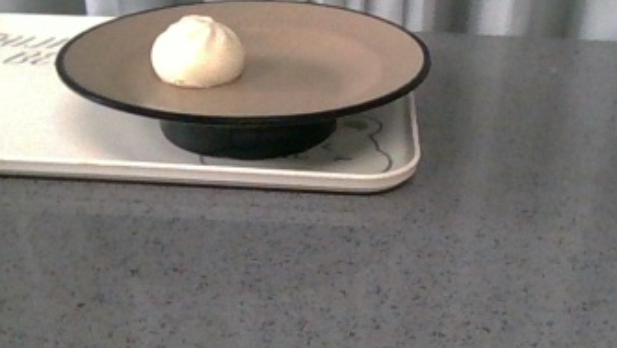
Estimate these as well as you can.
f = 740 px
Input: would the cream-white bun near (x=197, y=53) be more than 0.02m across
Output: yes
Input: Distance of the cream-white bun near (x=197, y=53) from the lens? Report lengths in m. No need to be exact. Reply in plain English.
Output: It's about 0.46m away.
